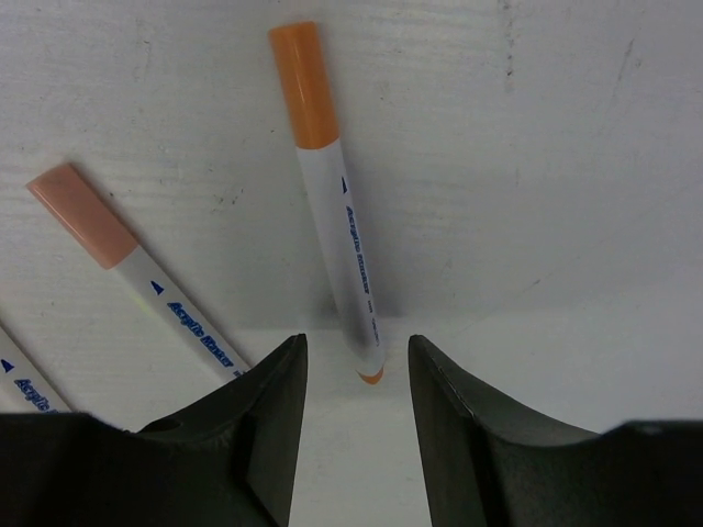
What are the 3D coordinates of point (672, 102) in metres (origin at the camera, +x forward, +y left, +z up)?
(0.137, -0.101, 0.054)

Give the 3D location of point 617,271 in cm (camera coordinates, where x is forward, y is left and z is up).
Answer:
(17.0, -10.2, -0.1)

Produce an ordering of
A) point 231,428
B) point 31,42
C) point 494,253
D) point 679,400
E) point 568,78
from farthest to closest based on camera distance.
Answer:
1. point 679,400
2. point 494,253
3. point 568,78
4. point 31,42
5. point 231,428

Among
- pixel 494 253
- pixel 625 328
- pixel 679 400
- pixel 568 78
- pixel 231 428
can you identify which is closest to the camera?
pixel 231 428

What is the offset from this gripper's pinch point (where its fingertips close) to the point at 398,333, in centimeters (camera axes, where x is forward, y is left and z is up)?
(2.1, -1.6, -0.7)

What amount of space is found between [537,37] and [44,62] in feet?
0.44

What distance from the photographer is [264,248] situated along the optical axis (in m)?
0.14

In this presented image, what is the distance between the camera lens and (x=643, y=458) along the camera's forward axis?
33mm

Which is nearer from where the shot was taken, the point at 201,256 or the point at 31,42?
the point at 31,42

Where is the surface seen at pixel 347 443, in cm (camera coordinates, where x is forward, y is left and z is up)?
(20.0, 0.6, -8.0)

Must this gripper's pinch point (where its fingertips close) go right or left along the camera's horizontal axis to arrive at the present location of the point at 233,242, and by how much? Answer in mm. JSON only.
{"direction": "left", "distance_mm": 40}

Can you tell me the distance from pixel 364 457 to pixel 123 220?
14.9 centimetres

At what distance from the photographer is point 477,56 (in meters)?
0.12

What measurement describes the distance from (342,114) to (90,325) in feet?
0.37

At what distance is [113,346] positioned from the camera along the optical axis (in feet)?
0.51

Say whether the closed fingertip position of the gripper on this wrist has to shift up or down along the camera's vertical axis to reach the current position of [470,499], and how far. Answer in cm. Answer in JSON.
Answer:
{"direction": "down", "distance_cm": 1.8}

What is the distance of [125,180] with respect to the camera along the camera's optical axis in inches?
5.02

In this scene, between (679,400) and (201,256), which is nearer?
(201,256)

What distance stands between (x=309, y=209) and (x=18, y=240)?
91mm

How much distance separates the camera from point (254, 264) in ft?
0.48

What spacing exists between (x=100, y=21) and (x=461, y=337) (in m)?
0.16

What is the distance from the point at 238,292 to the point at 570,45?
0.13m

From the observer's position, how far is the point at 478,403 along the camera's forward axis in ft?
0.27

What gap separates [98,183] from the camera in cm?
12.6

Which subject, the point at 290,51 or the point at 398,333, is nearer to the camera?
the point at 290,51

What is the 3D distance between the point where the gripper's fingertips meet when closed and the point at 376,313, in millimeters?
17

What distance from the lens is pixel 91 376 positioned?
0.531 ft
